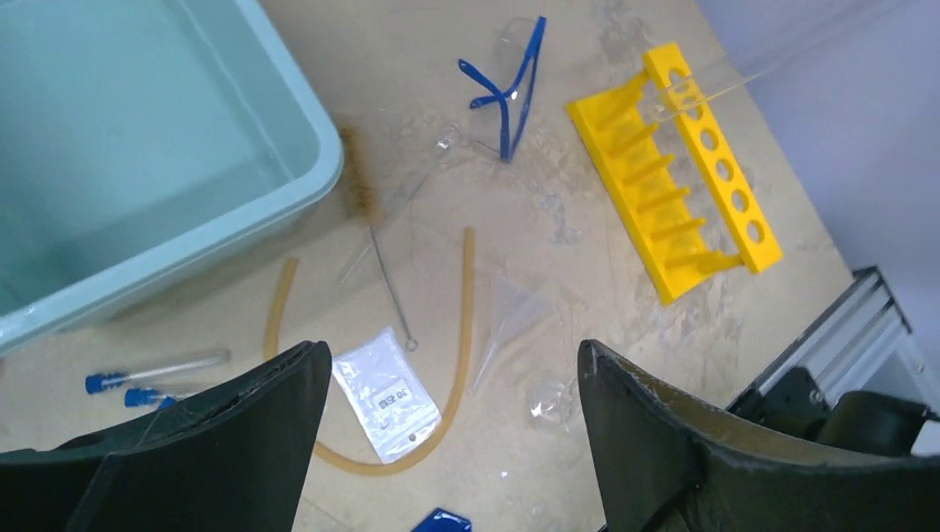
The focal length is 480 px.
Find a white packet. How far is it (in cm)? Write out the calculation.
Position in the image: (386, 394)
Endpoints: (359, 347), (416, 446)
Size in the image = √((416 - 359)² + (446 - 347)²) = 114 px
Physical size ≈ 9.3 cm
Distance from the camera = focal length × physical size / size in the image = 480 × 9.3 / 114 = 39.2 cm
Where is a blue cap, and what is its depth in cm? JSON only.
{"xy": [102, 381], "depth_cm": 31.9}
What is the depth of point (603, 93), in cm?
50.2
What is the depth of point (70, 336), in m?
0.324
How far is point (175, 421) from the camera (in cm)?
8.2
